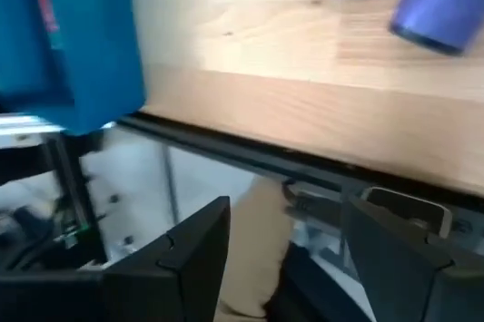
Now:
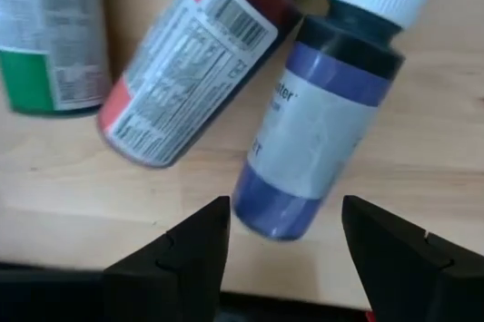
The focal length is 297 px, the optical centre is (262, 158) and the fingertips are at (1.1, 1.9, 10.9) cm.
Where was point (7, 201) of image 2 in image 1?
[206, 66]
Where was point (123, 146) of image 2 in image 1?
out of view
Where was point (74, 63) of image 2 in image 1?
out of view
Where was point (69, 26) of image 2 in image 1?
out of view
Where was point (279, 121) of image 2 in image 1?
out of view
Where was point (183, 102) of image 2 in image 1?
out of view
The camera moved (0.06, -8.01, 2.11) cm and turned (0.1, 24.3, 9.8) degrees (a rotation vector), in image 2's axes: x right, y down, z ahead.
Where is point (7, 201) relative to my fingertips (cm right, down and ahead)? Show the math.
Match in image 1: (206, 66)
Lens distortion: small
Corrected for the turn = (206, 66) rotated by (-0.1, -24.3, -9.8) degrees = (35, 73)
Shift in y = 73 − 201 = -128 px
Pixels from centre = 73 − 158 = -85 px
Depth = (focal length × move down − pixels from centre × move ahead) ÷ shift = (297 × (-8.01) − (-85) × 2.11) ÷ (-128) = (-2378.97 − (-179.35)) ÷ (-128) = -2199.62 ÷ (-128) = 17.2 cm
Right of the camera ≈ -14.9 cm
Down from the camera ≈ 2.6 cm
Offset = (right, down, depth) − fingertips = (-14.9, 2.6, 17.2) − (1.1, 1.9, 10.9) = (-16.0, 0.7, 6.3) cm
Would the fingertips close on that exact spot? no
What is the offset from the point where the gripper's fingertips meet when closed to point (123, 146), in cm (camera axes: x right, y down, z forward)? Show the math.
Match in image 1: out of view, so can't triangulate
Depth ≈ 9.8 cm
Right of the camera = (x − centre x) × depth ÷ focal length = (123 − 262) × 9.8 ÷ 297 = -4.6 cm
Down from the camera = (y − centre y) × depth ÷ focal length = (146 − 158) × 9.8 ÷ 297 = -0.4 cm
Offset = (right, down, depth) − fingertips = (-4.6, -0.4, 9.8) − (1.1, 1.9, 10.9) = (-5.7, -2.3, -1.1) cm
Would the fingertips close on that exact spot? no
